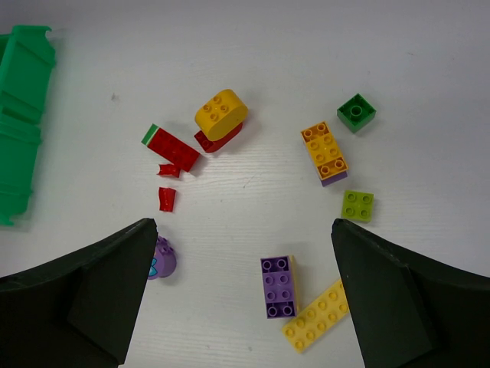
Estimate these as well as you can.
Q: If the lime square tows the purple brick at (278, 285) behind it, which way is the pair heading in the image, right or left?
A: right
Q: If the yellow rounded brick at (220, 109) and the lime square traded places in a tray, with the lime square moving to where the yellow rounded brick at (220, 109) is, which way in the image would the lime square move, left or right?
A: left
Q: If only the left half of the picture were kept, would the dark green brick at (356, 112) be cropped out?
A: yes
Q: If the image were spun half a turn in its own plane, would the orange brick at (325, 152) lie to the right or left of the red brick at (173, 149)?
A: left
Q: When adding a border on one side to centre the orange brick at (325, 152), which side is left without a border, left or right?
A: left
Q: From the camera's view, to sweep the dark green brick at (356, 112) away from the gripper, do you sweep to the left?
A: no
